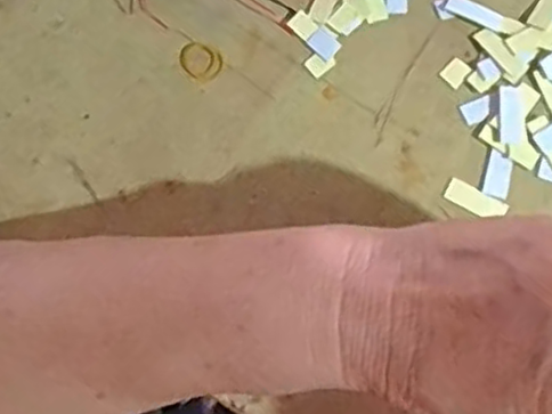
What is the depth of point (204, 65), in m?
0.367
